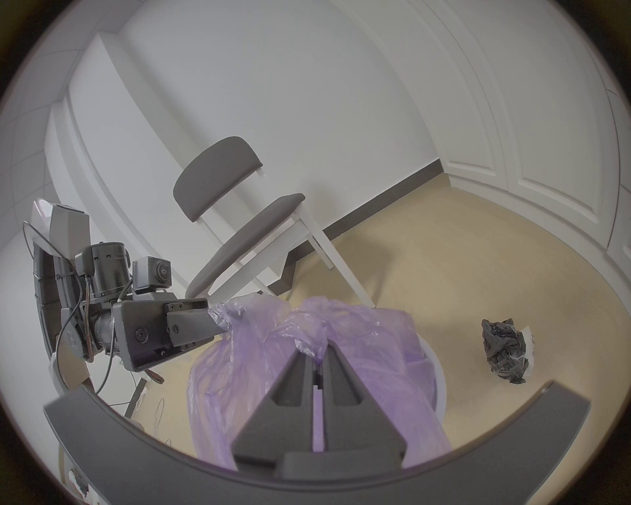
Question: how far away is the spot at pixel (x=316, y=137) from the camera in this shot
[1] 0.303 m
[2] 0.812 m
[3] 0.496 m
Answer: 2

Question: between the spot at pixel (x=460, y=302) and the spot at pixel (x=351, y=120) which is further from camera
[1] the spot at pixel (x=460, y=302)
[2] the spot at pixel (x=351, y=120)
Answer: 2

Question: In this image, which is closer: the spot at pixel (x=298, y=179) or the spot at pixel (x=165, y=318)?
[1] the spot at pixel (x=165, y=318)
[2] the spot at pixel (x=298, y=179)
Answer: 1

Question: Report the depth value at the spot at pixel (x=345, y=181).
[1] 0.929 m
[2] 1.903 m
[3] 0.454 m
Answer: 1

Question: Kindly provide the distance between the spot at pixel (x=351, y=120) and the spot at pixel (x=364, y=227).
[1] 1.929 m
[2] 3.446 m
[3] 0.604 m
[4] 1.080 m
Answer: 3

